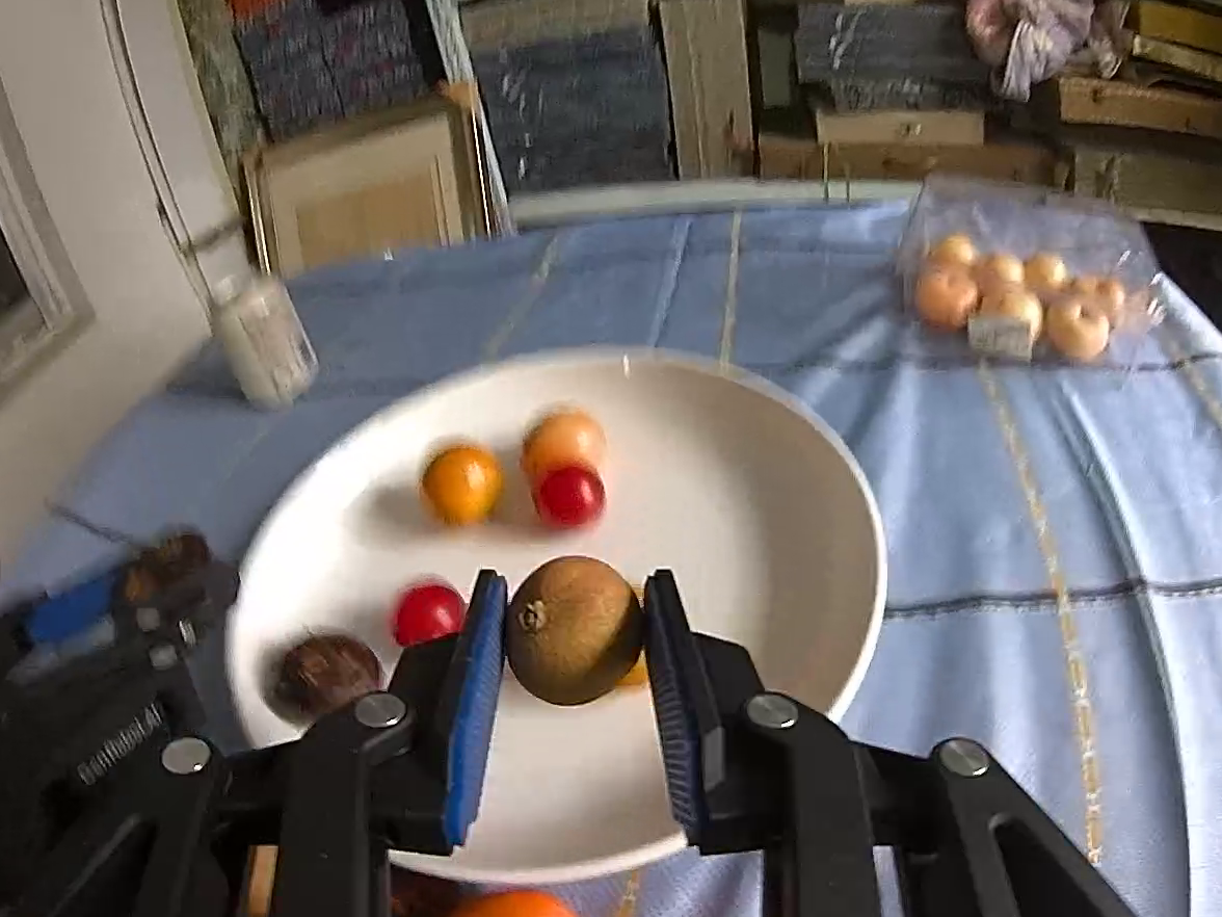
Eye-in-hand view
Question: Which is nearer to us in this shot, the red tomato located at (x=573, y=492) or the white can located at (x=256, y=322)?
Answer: The red tomato

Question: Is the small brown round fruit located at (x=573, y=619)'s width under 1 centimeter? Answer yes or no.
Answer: No

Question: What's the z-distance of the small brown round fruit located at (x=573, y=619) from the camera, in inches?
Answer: About 4 inches

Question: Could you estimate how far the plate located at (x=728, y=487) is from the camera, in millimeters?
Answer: About 272 millimeters

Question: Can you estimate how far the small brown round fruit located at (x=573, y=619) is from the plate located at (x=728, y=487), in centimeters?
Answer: About 18 centimeters

